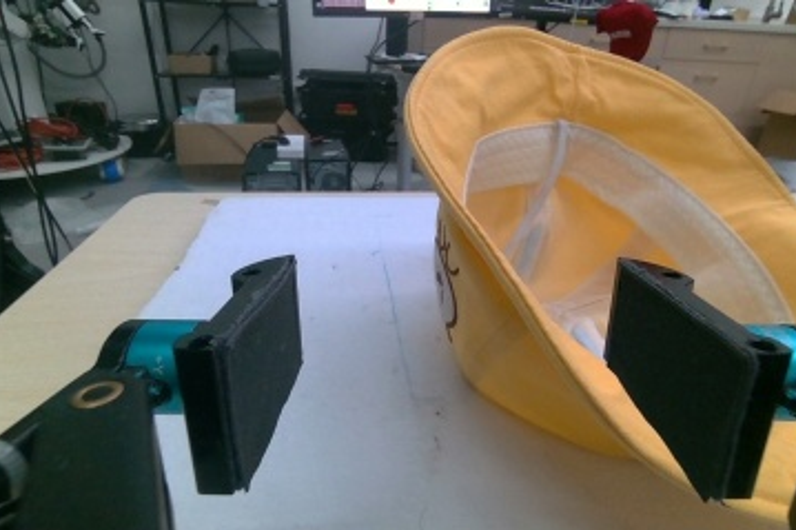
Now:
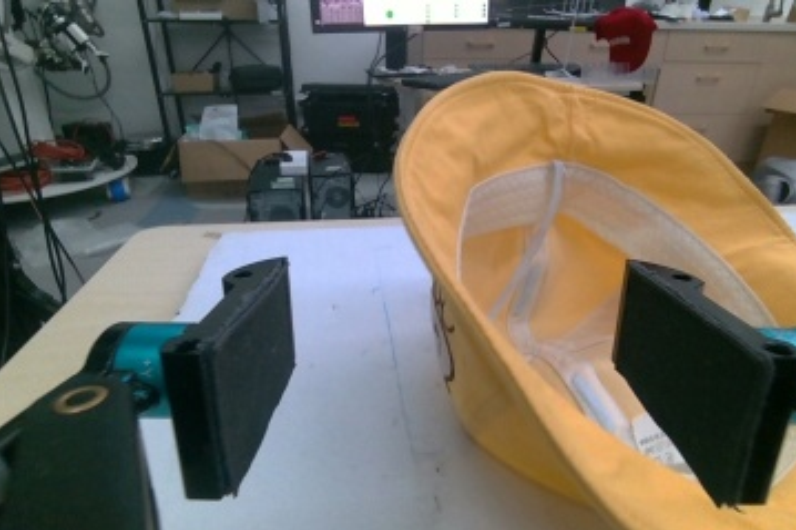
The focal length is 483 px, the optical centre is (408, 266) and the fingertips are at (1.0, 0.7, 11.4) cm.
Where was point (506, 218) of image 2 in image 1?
[510, 175]
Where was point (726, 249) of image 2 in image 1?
[726, 211]
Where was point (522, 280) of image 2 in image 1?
[523, 241]
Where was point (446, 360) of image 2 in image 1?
[449, 307]
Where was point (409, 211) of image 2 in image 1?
[419, 146]
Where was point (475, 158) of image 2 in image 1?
[482, 109]
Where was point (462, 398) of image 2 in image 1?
[463, 349]
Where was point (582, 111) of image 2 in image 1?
[588, 72]
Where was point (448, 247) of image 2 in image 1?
[457, 189]
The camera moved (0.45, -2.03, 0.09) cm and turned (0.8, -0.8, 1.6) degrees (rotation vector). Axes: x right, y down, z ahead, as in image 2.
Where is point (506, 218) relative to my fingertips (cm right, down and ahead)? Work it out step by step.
In image 1: (510, 175)
Lens distortion: small
Corrected for the turn = (510, 175) rotated by (-0.8, 0.8, -1.6) degrees = (514, 179)
Parallax in y = 179 − 218 = -39 px
Pixels from centre = 179 − 266 = -87 px
Depth = (focal length × move down − pixels from centre × move ahead) ÷ parallax = (483 × (-2.03) − (-87) × 0.09) ÷ (-39) = (-980.49 − (-7.83)) ÷ (-39) = -972.66 ÷ (-39) = 24.9 cm
Right of the camera = (x − centre x) × depth ÷ focal length = (506 − 408) × 24.9 ÷ 483 = 5.1 cm
Down from the camera = (y − centre y) × depth ÷ focal length = (218 − 266) × 24.9 ÷ 483 = -2.5 cm
From the fingertips = (right, down, depth) − fingertips = (5.1, -2.5, 24.9) − (1.0, 0.7, 11.4) = (4.1, -3.2, 13.5) cm
Is that point where the fingertips would close? no
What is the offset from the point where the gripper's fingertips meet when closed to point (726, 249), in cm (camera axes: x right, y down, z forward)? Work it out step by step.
In image 1: (726, 211)
Lens distortion: small
Corrected for the turn = (726, 211) rotated by (-0.8, 0.8, -1.6) degrees = (734, 208)
Parallax in y = 208 − 249 = -41 px
Pixels from centre = 208 − 266 = -58 px
Depth = (focal length × move down − pixels from centre × move ahead) ÷ parallax = (483 × (-2.03) − (-58) × 0.09) ÷ (-41) = (-980.49 − (-5.22)) ÷ (-41) = -975.27 ÷ (-41) = 23.8 cm
Right of the camera = (x − centre x) × depth ÷ focal length = (726 − 408) × 23.8 ÷ 483 = 15.7 cm
Down from the camera = (y − centre y) × depth ÷ focal length = (249 − 266) × 23.8 ÷ 483 = -0.8 cm
From the fingertips = (right, down, depth) − fingertips = (15.7, -0.8, 23.8) − (1.0, 0.7, 11.4) = (14.7, -1.5, 12.4) cm
Is that point where the fingertips would close? no
